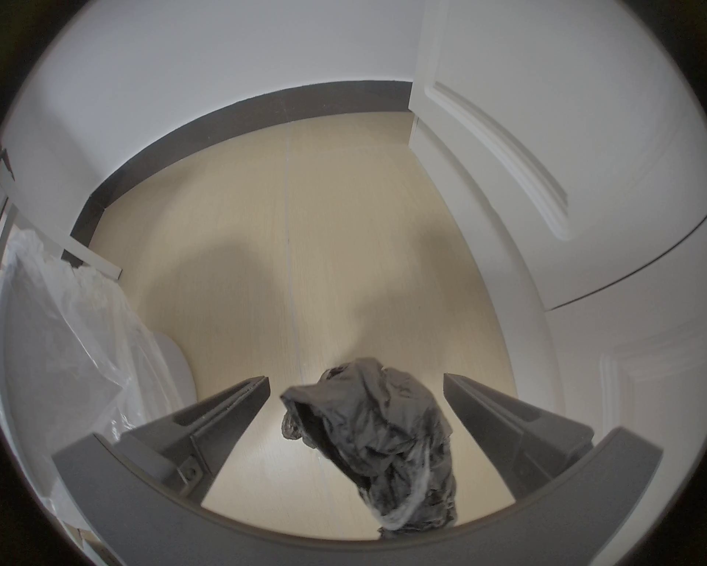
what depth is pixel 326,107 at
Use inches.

approximately 15.5 inches

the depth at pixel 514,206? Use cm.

approximately 14.6 centimeters

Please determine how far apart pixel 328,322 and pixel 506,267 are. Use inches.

approximately 8.7 inches

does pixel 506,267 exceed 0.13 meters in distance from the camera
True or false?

true

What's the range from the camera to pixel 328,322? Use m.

approximately 0.221 meters

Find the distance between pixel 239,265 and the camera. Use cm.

approximately 25.0 centimeters

